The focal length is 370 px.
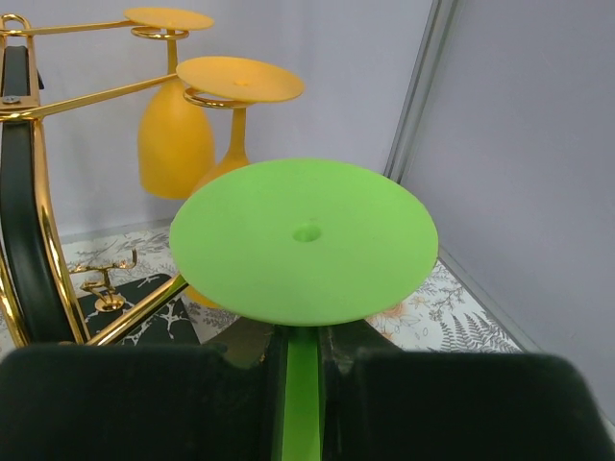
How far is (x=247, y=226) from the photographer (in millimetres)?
104

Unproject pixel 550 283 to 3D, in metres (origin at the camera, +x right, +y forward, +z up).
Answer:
(0.305, 0.470, -0.061)

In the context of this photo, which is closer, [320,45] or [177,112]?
[177,112]

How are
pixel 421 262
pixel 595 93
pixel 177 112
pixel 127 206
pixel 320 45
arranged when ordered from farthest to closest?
pixel 127 206, pixel 320 45, pixel 595 93, pixel 177 112, pixel 421 262

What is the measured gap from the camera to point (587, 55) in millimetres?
387

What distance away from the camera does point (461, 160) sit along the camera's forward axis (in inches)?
22.30

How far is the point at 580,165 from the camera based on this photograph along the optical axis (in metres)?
0.412

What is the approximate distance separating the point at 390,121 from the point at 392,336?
1.219ft

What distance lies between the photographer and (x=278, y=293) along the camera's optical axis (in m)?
0.089

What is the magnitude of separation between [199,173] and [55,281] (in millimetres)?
289

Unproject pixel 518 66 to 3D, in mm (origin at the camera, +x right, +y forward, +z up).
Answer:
(257, 456, 209)

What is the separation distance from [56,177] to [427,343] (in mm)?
499

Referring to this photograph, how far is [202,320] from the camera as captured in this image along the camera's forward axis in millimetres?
425

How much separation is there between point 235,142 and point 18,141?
0.401ft

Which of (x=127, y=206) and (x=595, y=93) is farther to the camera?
(x=127, y=206)

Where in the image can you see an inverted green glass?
(305, 240)

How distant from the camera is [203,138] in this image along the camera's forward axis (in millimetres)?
383

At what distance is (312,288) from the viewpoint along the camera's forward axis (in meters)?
0.091
